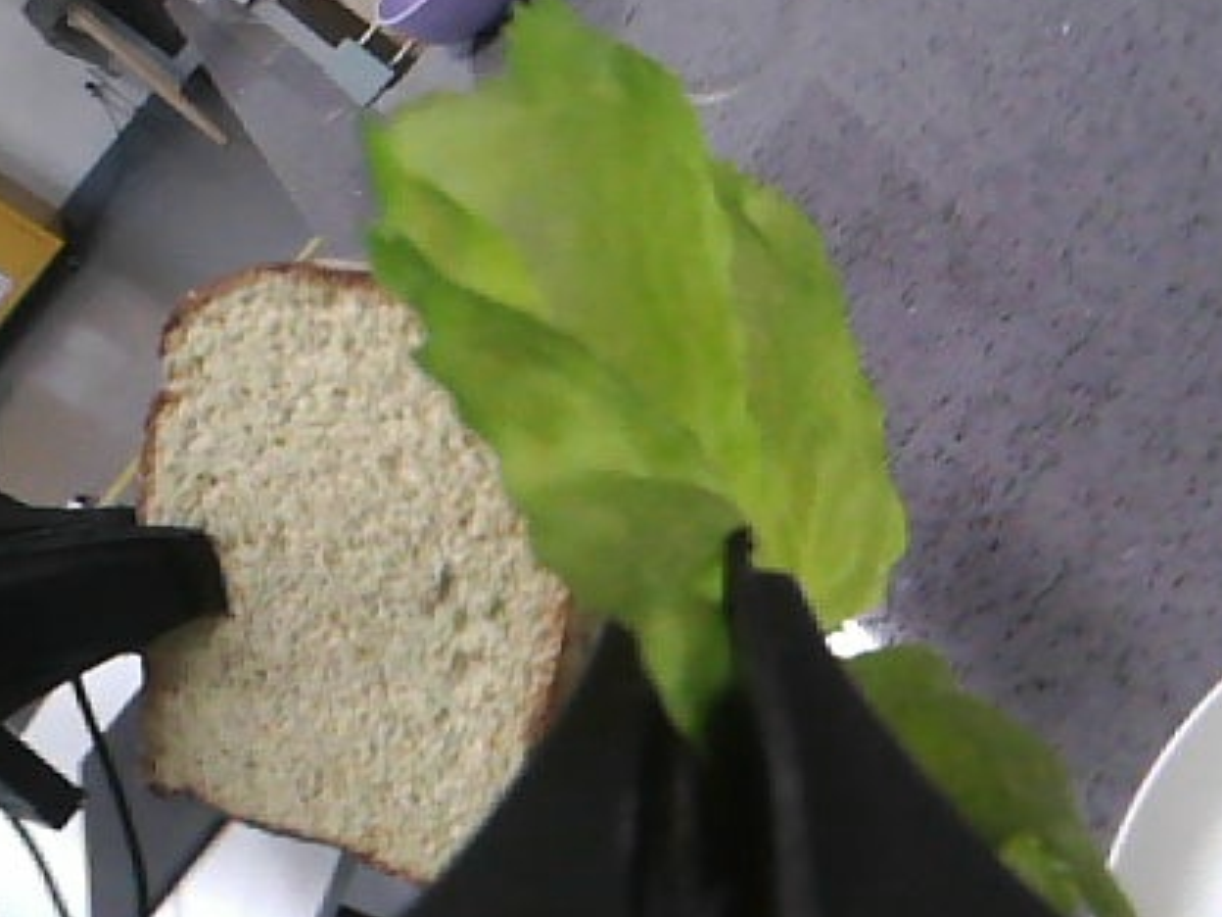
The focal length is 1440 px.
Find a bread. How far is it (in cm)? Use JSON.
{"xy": [368, 698], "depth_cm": 31.2}
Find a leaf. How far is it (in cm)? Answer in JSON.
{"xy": [1000, 774], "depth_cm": 15.0}
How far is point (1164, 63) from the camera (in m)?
0.470
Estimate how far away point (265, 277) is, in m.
0.305
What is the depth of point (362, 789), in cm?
31.7
